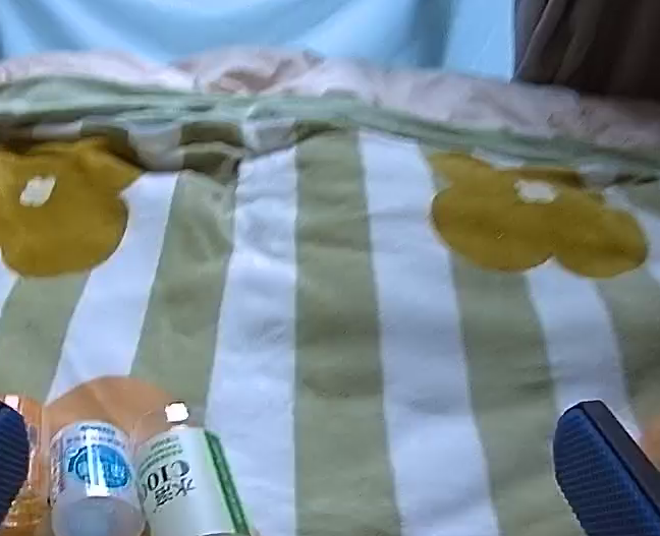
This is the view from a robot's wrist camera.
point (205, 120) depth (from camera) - 0.728m
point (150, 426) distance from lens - 0.463m
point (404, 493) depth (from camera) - 0.437m
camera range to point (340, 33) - 1.152m
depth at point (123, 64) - 0.849m
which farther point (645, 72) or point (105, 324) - point (645, 72)
